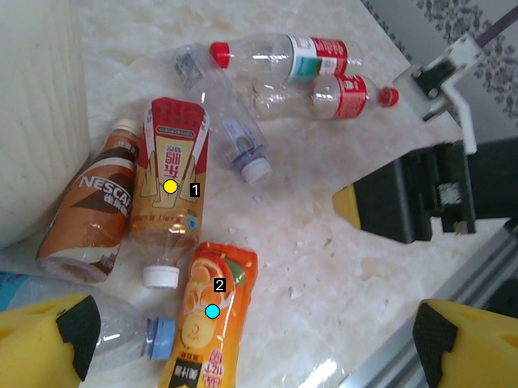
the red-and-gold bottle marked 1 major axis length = 18 cm
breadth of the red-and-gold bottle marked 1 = 6 cm
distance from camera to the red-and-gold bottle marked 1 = 28 cm
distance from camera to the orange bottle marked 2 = 26 cm
